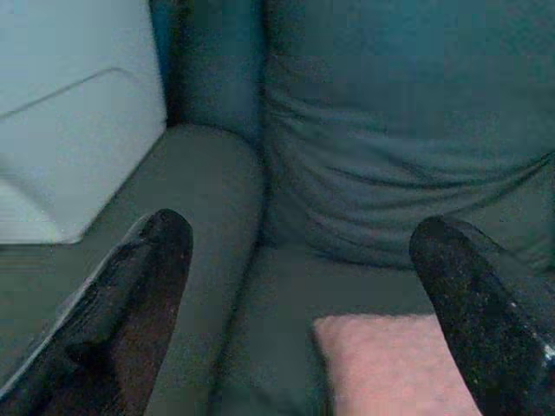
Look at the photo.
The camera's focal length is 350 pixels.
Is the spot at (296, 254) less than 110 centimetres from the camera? yes
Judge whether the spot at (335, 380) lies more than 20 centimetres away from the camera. yes
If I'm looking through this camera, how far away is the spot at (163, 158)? 46.6 centimetres
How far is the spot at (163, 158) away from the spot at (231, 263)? 17.2 centimetres
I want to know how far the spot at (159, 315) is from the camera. 7.5 centimetres
